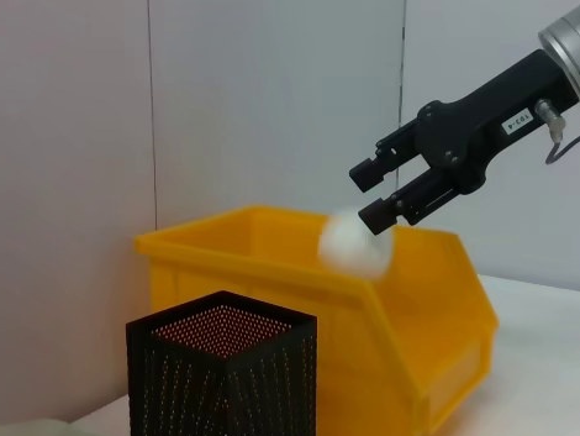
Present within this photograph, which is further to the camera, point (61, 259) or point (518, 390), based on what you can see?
point (518, 390)

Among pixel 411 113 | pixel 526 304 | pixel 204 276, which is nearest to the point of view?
pixel 204 276

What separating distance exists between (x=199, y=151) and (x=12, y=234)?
17.7 centimetres

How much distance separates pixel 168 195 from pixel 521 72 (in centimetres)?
28.0

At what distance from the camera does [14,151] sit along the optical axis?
1.527ft

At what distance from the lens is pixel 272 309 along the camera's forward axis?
418 millimetres

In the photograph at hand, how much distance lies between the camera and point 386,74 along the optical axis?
856 millimetres

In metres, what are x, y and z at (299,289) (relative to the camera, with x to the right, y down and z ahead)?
(0.006, 0.044, 0.456)

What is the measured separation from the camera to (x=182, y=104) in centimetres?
58.3

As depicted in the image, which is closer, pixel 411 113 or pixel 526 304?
pixel 526 304

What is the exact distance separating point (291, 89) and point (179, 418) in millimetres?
400

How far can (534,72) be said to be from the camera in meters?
0.433

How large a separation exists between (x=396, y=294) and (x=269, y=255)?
115mm

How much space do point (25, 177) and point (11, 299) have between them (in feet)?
0.251

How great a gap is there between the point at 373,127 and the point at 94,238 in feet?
1.348

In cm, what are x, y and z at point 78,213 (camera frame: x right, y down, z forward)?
(-14.2, -0.3, 51.2)

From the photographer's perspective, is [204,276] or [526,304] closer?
[204,276]

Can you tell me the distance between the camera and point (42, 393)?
0.507 m

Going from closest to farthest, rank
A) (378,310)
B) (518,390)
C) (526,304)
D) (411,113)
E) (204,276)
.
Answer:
(378,310) < (204,276) < (518,390) < (526,304) < (411,113)

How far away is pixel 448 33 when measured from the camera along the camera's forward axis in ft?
2.766

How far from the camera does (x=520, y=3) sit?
795mm

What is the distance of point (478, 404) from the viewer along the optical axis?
1.785 feet

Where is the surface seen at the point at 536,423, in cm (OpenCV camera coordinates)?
(16.9, 14.1, 51.6)
